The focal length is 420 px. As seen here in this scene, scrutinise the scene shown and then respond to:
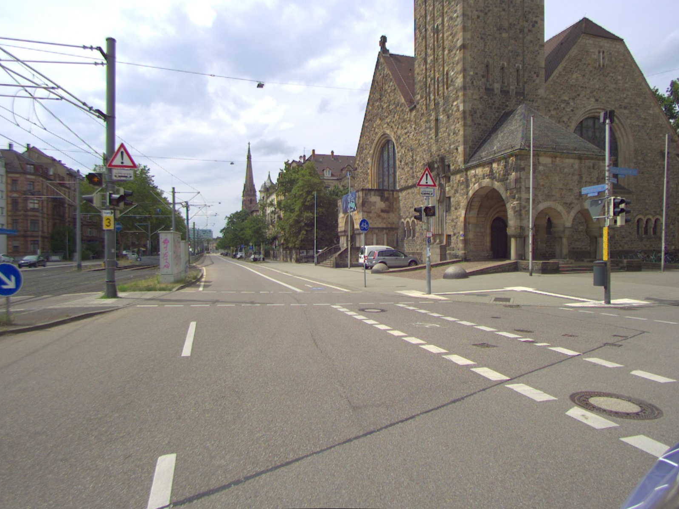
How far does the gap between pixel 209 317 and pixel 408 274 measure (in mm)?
16779

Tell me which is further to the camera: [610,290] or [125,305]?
[610,290]

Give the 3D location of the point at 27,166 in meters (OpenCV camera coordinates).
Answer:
(-57.13, -15.62, 76.39)

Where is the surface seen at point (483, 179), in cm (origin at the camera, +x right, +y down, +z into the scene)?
(922, -466, 2714)

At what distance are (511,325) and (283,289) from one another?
944 centimetres

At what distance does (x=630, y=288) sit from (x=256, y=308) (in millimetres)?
13528

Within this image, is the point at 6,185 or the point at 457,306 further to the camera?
the point at 6,185

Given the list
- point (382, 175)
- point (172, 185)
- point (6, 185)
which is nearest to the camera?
point (172, 185)

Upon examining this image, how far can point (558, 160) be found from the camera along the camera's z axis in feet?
80.5

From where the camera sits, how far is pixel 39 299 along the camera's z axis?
39.9 feet

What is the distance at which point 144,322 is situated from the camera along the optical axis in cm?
842

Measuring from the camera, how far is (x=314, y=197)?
2055 inches

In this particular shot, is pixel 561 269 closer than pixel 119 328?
No

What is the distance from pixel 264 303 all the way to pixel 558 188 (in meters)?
20.3

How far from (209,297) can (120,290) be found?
13.0 feet

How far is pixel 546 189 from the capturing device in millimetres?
24357

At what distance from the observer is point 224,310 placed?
1025cm

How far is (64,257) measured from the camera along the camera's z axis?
7731 cm

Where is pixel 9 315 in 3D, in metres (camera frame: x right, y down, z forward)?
(-6.98, 1.24, 8.85)

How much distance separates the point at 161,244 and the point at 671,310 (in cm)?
1704

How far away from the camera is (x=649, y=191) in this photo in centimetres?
3637

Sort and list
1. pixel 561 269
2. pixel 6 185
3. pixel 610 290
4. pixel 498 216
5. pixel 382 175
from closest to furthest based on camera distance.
pixel 610 290
pixel 561 269
pixel 498 216
pixel 382 175
pixel 6 185

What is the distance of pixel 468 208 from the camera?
28.9 m
